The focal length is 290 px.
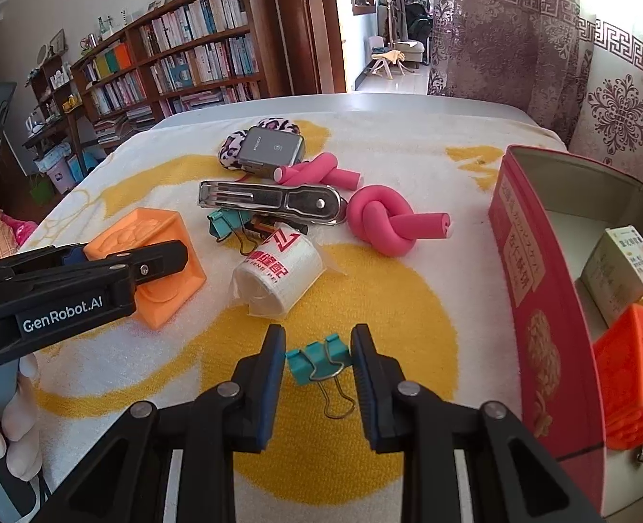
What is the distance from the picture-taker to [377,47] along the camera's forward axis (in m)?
2.65

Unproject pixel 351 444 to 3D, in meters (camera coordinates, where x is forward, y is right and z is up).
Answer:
(0.114, 0.014, -0.083)

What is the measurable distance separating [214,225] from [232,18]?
1329mm

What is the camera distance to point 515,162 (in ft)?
0.50

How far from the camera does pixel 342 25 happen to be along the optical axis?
185.9 cm

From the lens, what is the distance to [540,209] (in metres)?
0.12

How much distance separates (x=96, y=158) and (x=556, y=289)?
2879mm

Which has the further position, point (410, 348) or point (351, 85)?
point (351, 85)

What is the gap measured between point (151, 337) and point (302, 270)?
0.11 meters

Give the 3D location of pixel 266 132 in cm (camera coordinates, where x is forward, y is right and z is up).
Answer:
(25.6, -5.2, 12.2)

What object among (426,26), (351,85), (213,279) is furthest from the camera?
(426,26)

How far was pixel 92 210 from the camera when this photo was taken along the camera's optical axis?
303 mm

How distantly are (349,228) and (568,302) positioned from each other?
0.504 feet

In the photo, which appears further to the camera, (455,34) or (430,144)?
(455,34)

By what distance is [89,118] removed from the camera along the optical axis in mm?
1483

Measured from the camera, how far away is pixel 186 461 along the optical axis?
0.163 feet

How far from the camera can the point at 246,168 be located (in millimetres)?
266

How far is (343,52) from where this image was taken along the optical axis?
1990 mm

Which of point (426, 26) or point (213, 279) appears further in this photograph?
point (426, 26)

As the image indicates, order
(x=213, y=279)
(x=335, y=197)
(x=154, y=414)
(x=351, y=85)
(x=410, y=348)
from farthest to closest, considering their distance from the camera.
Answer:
1. (x=351, y=85)
2. (x=213, y=279)
3. (x=335, y=197)
4. (x=410, y=348)
5. (x=154, y=414)

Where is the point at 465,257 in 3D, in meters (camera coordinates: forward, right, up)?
(0.183, 0.098, 0.003)

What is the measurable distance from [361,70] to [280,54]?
195.8cm

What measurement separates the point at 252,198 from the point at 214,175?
147 mm
